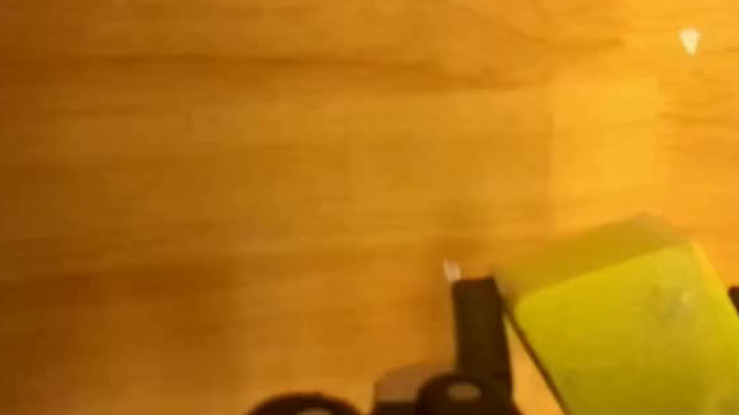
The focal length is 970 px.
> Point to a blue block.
no blue block visible
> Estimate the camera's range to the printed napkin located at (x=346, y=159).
not in view
> Report the depth value at the spot at pixel (x=53, y=191).
approximately 21.4 cm
> For the spot at pixel (x=723, y=198) and the bright yellow cube-shaped block located at (x=641, y=361), which is farther from the camera?
the spot at pixel (x=723, y=198)
